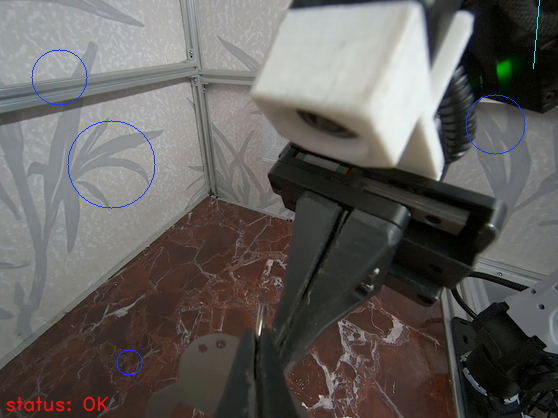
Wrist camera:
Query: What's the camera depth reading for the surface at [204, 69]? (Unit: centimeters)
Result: 67.0 cm
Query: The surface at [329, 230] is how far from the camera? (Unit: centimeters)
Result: 10.9 cm
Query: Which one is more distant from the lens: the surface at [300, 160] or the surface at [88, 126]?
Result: the surface at [88, 126]
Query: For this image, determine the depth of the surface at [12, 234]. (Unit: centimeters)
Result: 38.1 cm
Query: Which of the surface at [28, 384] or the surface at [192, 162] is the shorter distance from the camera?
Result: the surface at [28, 384]
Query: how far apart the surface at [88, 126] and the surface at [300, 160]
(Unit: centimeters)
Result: 54.7 cm
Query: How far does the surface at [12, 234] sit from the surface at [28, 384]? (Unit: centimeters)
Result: 24.3 cm
